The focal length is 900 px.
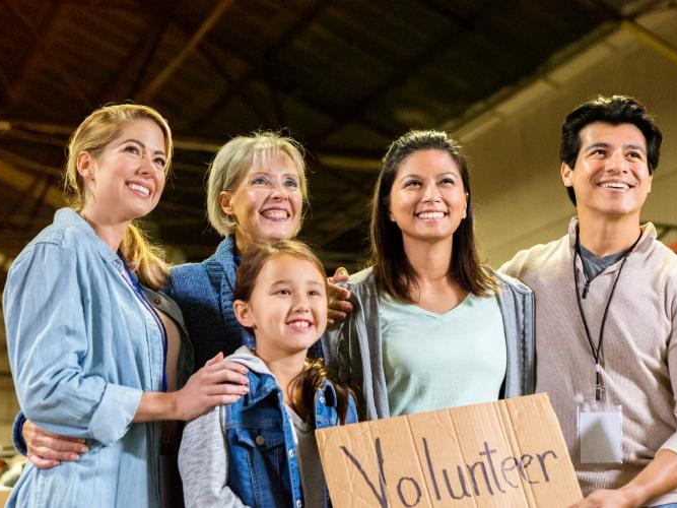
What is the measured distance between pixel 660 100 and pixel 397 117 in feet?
9.28

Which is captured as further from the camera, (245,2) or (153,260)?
(245,2)

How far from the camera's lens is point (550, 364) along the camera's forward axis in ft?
6.78

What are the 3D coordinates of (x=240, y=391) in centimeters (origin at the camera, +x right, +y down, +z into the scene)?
(-19, 26, 173)

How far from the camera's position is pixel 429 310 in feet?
6.96

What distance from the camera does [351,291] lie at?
213 centimetres

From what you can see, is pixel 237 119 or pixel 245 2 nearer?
pixel 245 2

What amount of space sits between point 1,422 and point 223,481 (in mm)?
14295

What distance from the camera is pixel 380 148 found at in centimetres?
1005

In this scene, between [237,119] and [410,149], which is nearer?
[410,149]

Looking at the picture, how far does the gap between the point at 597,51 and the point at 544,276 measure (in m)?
5.88

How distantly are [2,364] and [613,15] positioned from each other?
37.9 ft

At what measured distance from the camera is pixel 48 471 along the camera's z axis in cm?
173

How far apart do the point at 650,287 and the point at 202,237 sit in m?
11.0

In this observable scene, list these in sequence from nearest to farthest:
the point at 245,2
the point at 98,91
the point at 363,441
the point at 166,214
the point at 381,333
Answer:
the point at 363,441 < the point at 381,333 < the point at 245,2 < the point at 98,91 < the point at 166,214

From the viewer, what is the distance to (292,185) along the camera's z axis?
7.57 ft

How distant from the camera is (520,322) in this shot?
211 centimetres

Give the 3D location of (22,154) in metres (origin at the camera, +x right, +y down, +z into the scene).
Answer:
(-3.94, -1.23, 11.27)

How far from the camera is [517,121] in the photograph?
878 centimetres

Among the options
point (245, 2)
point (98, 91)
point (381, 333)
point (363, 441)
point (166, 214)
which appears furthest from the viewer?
point (166, 214)

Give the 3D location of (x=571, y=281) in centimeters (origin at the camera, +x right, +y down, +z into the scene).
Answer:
(56, 7, 215)

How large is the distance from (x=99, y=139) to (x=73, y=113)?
28.7ft

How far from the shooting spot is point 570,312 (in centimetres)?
211
